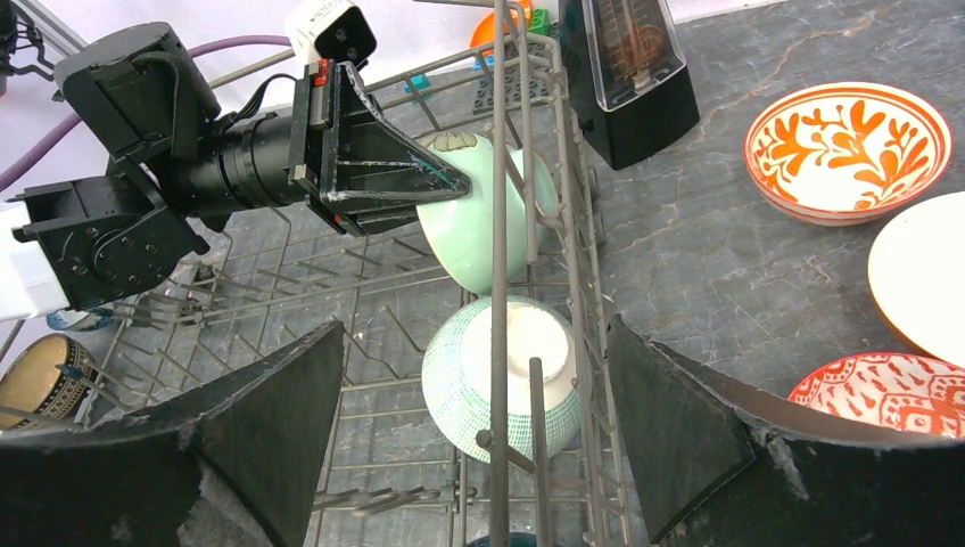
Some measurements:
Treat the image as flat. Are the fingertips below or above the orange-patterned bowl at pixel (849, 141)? below
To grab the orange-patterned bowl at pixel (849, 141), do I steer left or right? right
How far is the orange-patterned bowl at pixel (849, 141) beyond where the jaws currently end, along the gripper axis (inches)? ~8.8 inches
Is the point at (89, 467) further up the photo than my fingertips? no
